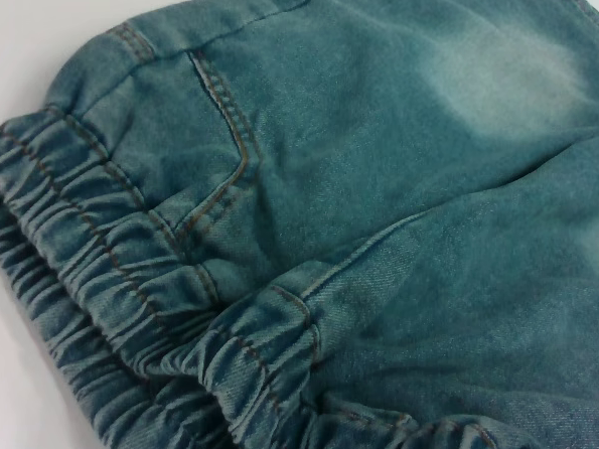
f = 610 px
**What's the depth of pixel (538, 18) in this frame?**
The estimated depth of pixel (538, 18) from the camera is 456mm.

**nearer the camera? the waistband seen at (132, 312) or pixel (501, 159)**
From the camera's viewpoint, the closer of the waistband seen at (132, 312) and pixel (501, 159) is the waistband seen at (132, 312).

**Which has more distance from the camera: pixel (422, 127) or the stitched pocket seen at (222, 151)?**
Between pixel (422, 127) and the stitched pocket seen at (222, 151), the one that lies farther from the camera is pixel (422, 127).

**What is the depth value of pixel (582, 265)?**
Seen from the camera, pixel (582, 265) lies at a depth of 308mm.

